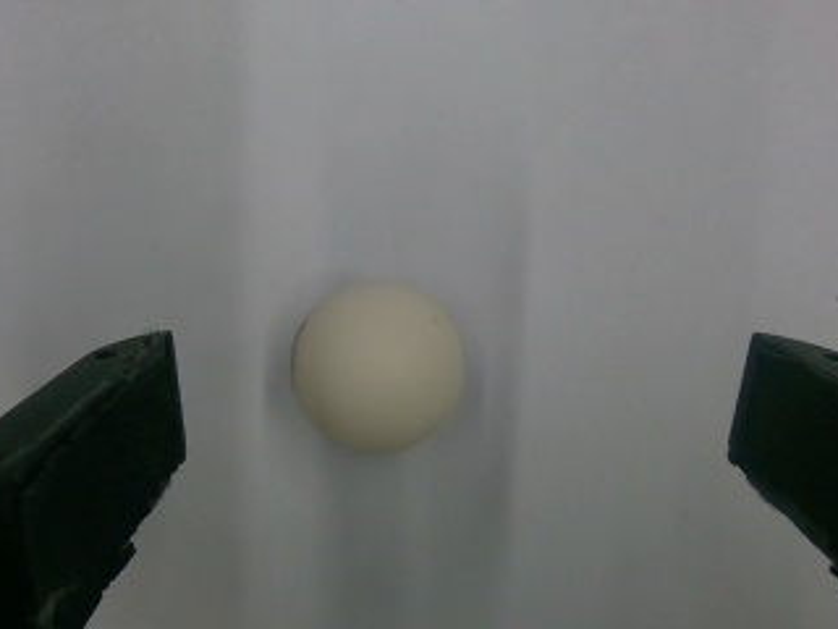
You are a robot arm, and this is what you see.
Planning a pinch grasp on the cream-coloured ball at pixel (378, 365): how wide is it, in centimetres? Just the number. 3.9
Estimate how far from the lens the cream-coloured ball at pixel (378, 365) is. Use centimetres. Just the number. 11.8
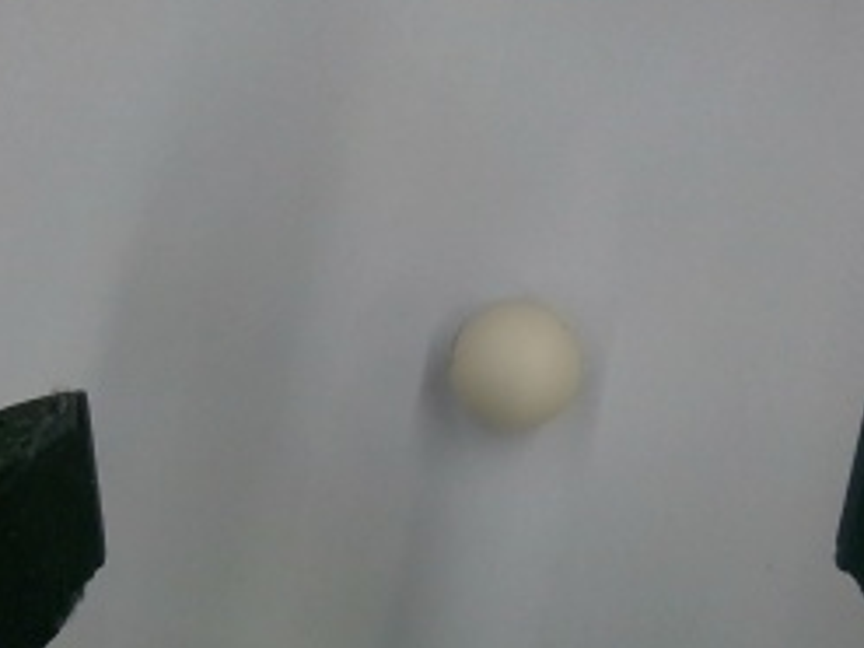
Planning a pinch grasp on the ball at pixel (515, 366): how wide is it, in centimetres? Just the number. 3.9
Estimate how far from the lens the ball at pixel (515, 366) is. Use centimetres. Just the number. 21.9
